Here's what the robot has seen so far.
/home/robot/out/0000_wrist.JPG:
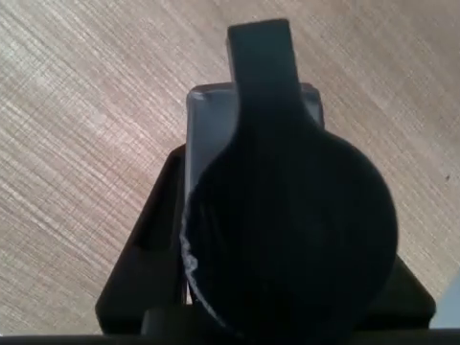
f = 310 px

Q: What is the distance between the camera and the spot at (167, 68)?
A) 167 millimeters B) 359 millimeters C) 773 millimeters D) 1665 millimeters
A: A
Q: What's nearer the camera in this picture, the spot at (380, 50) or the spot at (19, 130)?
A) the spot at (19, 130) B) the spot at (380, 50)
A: A
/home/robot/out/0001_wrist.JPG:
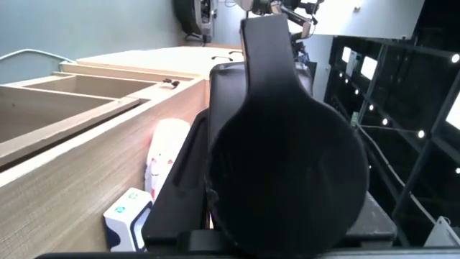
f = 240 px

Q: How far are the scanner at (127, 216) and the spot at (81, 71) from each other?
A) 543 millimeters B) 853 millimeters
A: B
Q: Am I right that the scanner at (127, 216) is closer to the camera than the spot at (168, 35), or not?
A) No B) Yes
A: B
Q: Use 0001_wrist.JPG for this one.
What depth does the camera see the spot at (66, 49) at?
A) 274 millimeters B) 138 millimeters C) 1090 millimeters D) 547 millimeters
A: C
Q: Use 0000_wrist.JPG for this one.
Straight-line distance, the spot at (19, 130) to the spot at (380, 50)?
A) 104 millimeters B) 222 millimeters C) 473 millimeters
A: B
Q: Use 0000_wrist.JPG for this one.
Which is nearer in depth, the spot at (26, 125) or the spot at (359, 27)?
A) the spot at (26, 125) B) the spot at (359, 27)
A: A
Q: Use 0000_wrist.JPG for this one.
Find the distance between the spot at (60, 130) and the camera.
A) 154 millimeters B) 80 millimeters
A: A
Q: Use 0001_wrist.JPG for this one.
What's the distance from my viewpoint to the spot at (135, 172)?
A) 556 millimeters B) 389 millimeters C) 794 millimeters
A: A
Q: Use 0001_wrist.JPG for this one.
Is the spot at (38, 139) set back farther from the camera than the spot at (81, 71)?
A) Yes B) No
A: B
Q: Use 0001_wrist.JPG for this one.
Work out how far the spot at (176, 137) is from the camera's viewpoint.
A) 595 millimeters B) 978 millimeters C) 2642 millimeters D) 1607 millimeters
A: A
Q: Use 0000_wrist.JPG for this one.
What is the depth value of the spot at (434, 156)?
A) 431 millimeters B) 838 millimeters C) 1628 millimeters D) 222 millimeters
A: D
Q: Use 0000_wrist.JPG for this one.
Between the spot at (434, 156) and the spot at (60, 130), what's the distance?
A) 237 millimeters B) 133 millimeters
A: A
